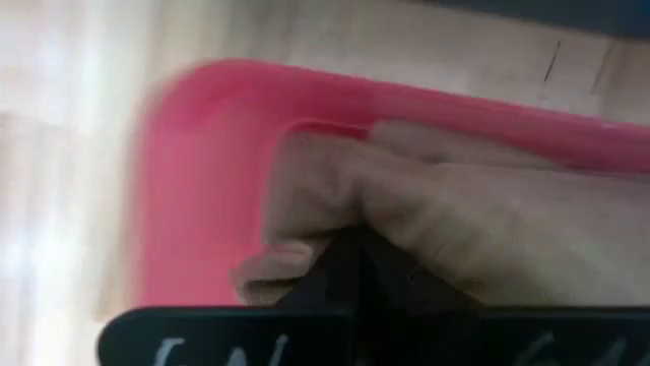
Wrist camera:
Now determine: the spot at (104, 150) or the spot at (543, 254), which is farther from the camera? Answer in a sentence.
Of the spot at (104, 150) and the spot at (543, 254), the more distant from the viewpoint is the spot at (104, 150).
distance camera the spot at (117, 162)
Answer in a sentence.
In this image, the depth of the spot at (117, 162) is roughly 118 mm.
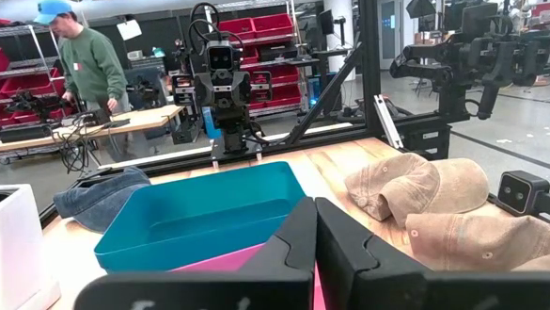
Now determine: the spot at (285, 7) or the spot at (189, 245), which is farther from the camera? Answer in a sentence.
Of the spot at (285, 7) and the spot at (189, 245), the more distant from the viewpoint is the spot at (285, 7).
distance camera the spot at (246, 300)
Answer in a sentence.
In this image, the depth of the spot at (246, 300) is roughly 35 mm.
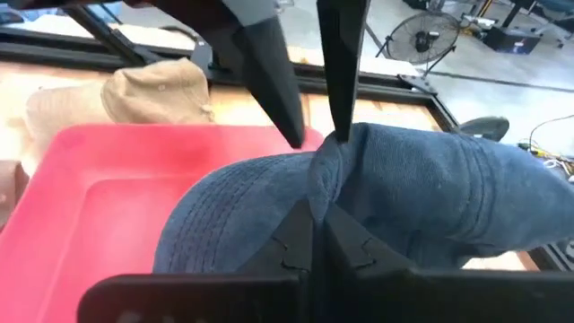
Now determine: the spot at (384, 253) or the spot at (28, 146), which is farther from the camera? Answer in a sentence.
Of the spot at (384, 253) and the spot at (28, 146), the more distant from the viewpoint is the spot at (28, 146).
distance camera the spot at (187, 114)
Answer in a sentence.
In this image, the depth of the spot at (187, 114) is roughly 366 mm.
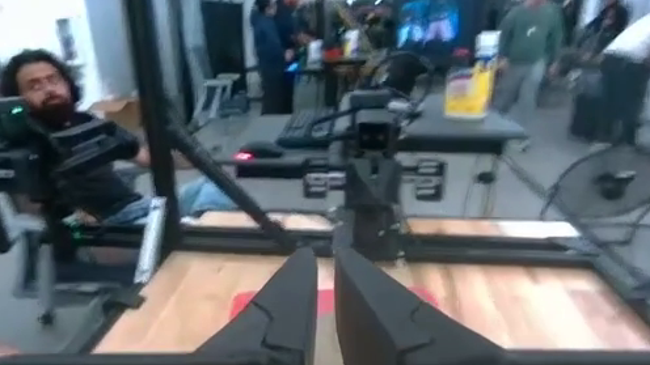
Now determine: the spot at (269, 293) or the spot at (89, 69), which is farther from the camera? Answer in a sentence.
Of the spot at (269, 293) and the spot at (89, 69), the more distant from the viewpoint is the spot at (89, 69).
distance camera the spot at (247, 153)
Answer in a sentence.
In this image, the depth of the spot at (247, 153) is roughly 1130 mm.
